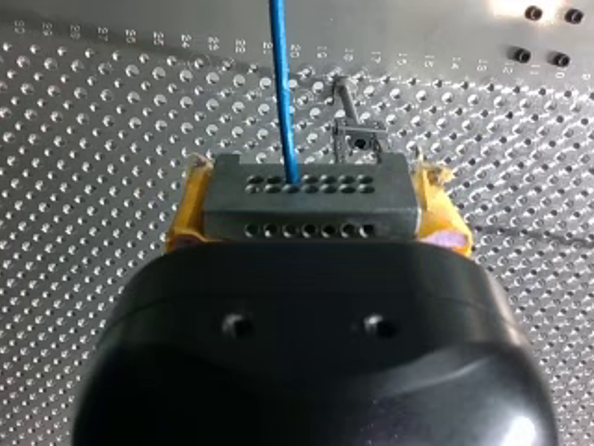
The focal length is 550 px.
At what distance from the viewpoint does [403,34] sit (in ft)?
1.340

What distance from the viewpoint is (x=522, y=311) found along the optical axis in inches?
20.81

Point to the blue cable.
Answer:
(283, 84)

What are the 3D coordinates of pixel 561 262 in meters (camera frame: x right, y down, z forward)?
(0.237, 0.036, 0.502)

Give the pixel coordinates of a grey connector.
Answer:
(309, 212)

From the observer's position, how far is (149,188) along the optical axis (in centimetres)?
46.5

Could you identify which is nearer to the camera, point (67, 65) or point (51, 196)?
point (67, 65)

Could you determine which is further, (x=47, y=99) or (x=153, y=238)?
(x=153, y=238)

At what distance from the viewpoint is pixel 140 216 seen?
0.480 metres

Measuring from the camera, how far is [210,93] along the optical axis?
428mm

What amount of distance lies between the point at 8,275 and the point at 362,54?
36.8 centimetres

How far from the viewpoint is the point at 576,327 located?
0.540 meters

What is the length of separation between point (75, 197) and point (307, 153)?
200 mm

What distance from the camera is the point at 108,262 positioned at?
0.500 metres

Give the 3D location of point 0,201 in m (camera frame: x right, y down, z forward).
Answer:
(-0.250, -0.018, 0.470)

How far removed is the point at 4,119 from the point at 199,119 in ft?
0.500

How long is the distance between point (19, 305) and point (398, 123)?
38.4 cm

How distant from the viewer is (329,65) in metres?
0.419
